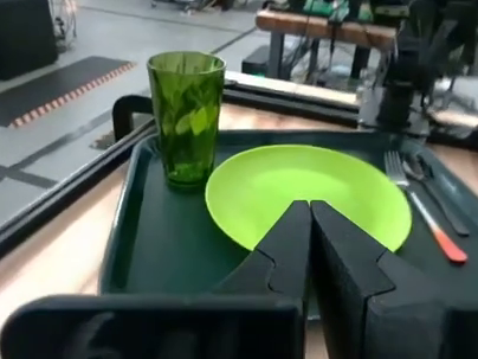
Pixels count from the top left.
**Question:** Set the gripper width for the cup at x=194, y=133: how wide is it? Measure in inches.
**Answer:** Around 2.8 in.

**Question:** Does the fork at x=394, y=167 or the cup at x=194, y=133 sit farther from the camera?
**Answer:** The fork.

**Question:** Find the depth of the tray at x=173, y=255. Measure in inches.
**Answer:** Around 15.4 in.

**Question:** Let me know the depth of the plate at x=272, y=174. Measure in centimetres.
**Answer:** Around 53.0 cm.

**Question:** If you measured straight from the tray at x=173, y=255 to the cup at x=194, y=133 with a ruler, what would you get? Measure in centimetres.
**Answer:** Around 14.5 cm.

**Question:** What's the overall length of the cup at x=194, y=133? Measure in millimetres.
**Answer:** Around 171 mm.

